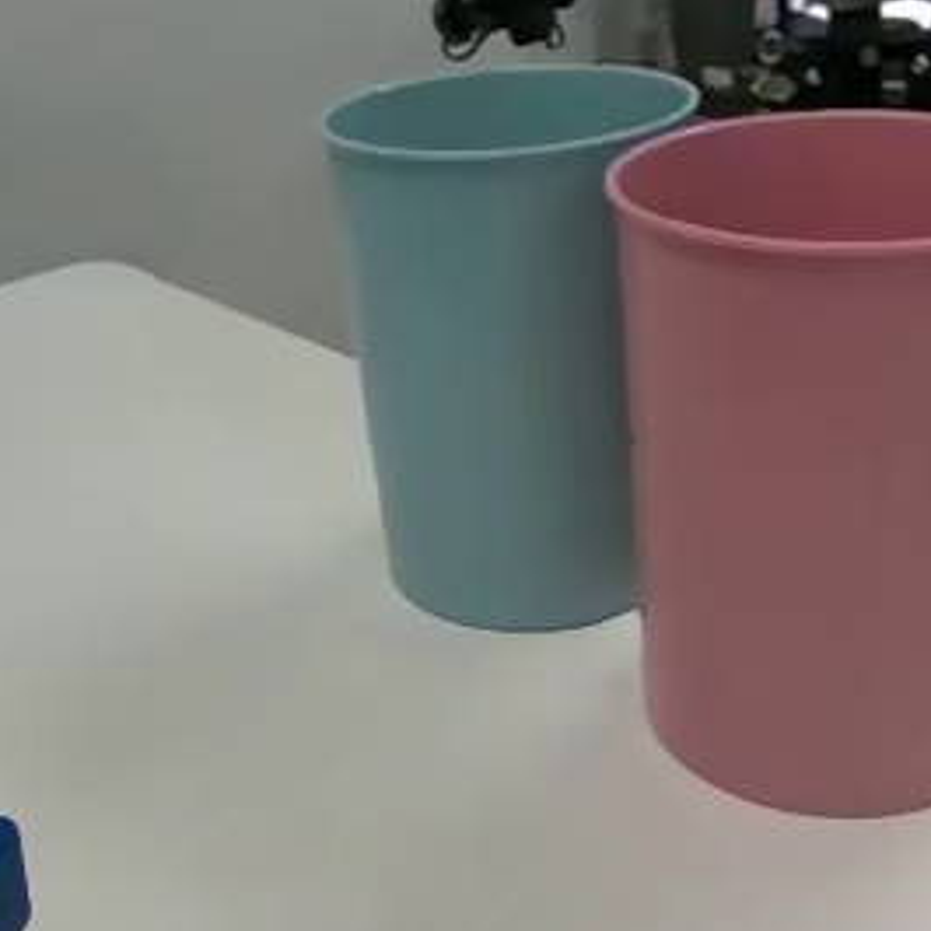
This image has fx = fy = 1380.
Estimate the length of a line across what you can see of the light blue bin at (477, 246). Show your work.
Physical size ≈ 26.4 cm
Opposite edges: (511, 71), (511, 628)
Size in the image = 628 - 71 = 557 px
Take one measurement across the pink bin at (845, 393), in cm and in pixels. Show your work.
Physical size ≈ 26.6 cm
Opposite edges: (854, 113), (854, 813)
Size in the image = 813 - 113 = 700 px
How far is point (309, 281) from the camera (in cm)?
198.5
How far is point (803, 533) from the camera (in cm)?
44.9
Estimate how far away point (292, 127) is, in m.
1.888
